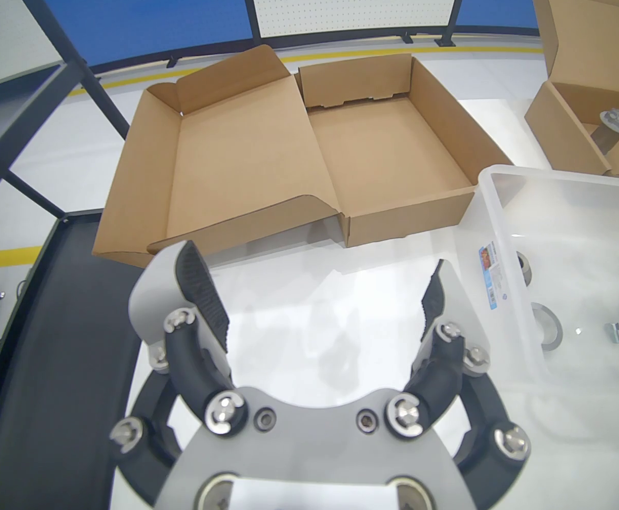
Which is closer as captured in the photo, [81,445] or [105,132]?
[81,445]

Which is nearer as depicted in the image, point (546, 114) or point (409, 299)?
point (409, 299)

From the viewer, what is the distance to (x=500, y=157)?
0.915 feet

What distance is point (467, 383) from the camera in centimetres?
8.0

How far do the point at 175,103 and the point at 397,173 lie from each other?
1.166ft

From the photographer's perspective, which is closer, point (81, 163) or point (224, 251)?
point (224, 251)

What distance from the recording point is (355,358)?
242 millimetres

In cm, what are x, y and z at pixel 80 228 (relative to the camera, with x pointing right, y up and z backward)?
(-37.8, 4.3, -37.7)

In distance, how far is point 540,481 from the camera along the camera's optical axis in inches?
7.42

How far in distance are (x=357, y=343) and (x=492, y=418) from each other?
0.183 metres

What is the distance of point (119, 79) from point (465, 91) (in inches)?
79.32

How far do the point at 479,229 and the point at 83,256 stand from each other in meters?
0.523

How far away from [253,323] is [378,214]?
174mm

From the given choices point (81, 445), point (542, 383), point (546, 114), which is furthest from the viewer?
point (546, 114)

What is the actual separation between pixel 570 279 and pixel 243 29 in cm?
184.0

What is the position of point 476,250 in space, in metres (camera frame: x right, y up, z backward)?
(0.168, 0.004, -0.246)

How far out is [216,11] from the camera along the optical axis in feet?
3.971

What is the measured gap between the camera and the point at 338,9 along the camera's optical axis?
4.353ft

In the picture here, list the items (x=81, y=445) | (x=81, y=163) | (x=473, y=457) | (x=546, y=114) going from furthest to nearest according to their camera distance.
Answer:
(x=81, y=163) → (x=546, y=114) → (x=81, y=445) → (x=473, y=457)

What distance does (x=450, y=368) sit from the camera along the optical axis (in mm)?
73

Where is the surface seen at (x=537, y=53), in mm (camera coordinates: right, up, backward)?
(1529, 1348, -1461)

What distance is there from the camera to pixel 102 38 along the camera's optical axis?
3.972ft

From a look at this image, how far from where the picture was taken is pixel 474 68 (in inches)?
53.60
